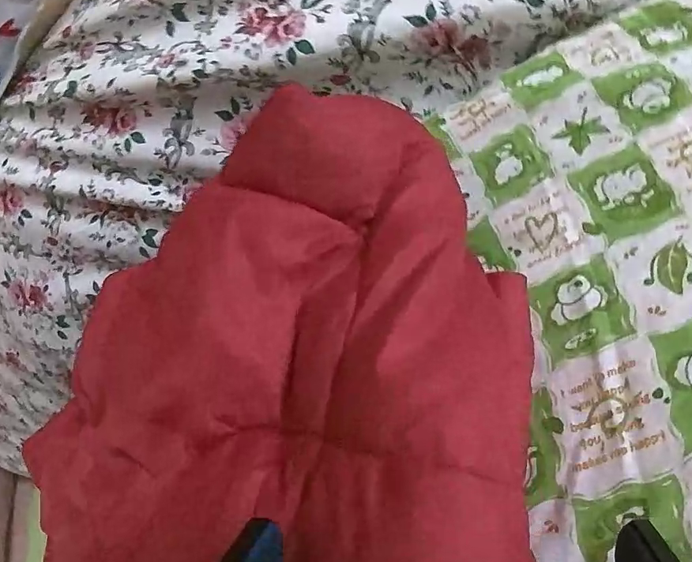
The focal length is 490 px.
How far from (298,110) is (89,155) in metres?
0.236

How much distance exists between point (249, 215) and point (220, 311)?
0.041 metres

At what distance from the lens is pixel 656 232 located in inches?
6.33

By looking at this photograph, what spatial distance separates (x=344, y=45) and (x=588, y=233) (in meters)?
0.183

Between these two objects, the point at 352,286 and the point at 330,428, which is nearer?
the point at 330,428

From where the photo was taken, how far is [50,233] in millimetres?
376

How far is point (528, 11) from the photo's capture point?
0.241 meters

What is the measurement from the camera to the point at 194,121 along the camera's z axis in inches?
12.92

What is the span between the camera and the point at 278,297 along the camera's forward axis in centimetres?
18.1

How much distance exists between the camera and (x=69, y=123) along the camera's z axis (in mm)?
325

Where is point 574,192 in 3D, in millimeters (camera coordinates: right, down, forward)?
(100, -44, 200)

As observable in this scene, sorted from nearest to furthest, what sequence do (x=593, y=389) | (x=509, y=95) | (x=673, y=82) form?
(x=593, y=389) < (x=673, y=82) < (x=509, y=95)

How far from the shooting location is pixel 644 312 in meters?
0.148

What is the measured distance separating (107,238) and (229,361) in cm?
27.4

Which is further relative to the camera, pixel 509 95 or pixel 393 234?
pixel 509 95

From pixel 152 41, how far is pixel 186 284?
21.6cm

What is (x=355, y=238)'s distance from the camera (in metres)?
0.182

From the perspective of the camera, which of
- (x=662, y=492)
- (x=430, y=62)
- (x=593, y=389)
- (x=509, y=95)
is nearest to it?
(x=662, y=492)

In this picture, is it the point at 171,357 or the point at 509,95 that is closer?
the point at 171,357

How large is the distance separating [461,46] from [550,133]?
0.088 meters

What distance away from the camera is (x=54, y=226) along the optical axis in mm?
373

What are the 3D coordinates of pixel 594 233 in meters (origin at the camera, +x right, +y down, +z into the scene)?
(0.101, -0.024, 0.184)

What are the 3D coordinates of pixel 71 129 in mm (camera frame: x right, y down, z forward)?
(-218, -129, 327)
